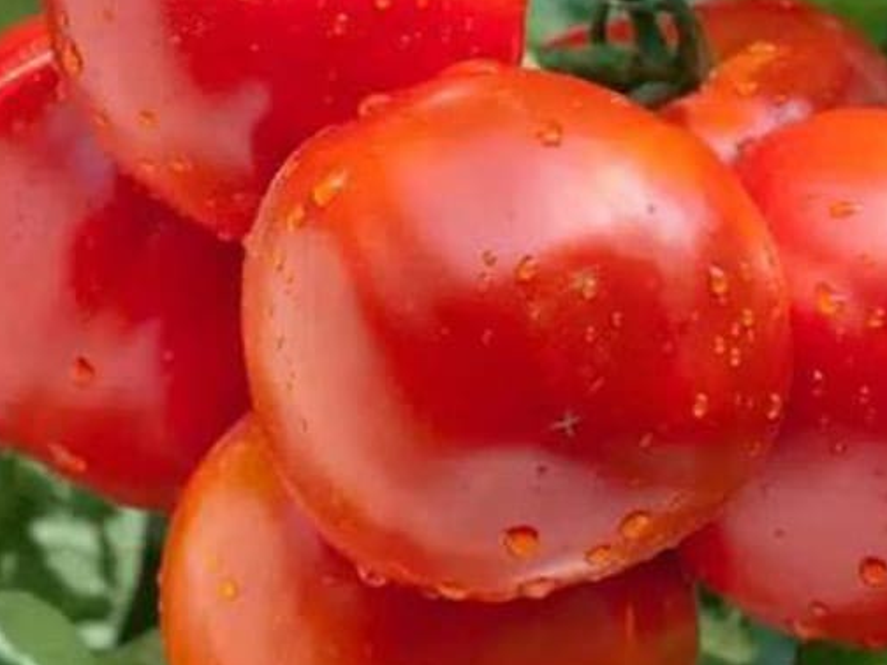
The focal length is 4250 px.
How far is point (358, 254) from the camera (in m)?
0.55
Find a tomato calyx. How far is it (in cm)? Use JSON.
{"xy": [648, 41], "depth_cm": 62.7}
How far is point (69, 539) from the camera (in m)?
0.78
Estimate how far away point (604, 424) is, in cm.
55.0
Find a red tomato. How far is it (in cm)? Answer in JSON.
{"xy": [514, 331], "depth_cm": 54.6}
